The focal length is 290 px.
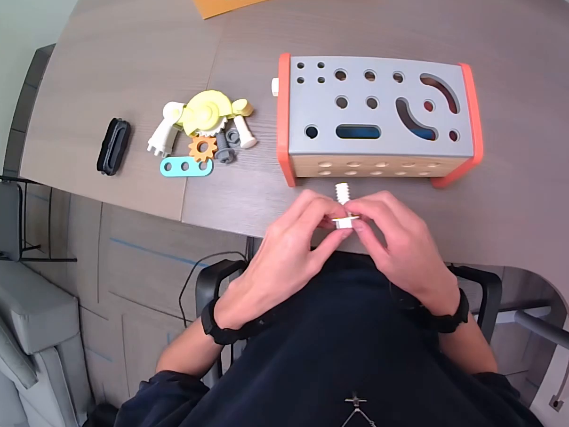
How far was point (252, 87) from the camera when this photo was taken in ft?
1.580

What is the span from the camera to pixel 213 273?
0.512 metres

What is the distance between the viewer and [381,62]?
29.9cm

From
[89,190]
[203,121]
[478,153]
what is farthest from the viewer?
[89,190]

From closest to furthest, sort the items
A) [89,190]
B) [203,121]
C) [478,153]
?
1. [478,153]
2. [203,121]
3. [89,190]

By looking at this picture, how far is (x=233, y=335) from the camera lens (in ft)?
1.131

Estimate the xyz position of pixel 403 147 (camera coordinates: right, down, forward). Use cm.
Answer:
(13.5, -7.3, 30.2)

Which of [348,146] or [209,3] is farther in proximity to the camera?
[209,3]

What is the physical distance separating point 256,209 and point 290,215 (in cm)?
17.3

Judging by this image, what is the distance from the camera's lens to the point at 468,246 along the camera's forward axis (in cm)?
45.5

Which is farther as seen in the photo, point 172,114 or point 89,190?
point 89,190

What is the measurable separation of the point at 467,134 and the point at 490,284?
32.5 cm

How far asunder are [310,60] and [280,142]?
10.9 centimetres

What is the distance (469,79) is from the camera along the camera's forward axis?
0.280m

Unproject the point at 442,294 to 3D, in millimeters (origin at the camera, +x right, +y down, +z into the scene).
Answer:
(189, 103, 303)

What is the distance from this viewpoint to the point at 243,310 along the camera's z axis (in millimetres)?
323

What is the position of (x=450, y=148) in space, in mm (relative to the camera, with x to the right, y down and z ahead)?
(196, -73, 295)

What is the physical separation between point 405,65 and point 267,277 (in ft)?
0.983

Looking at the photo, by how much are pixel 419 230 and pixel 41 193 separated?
1.840 metres

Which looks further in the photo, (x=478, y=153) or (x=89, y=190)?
(x=89, y=190)

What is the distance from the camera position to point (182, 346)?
34.3 centimetres

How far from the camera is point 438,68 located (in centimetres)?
29.2

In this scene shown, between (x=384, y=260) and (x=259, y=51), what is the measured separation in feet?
1.397
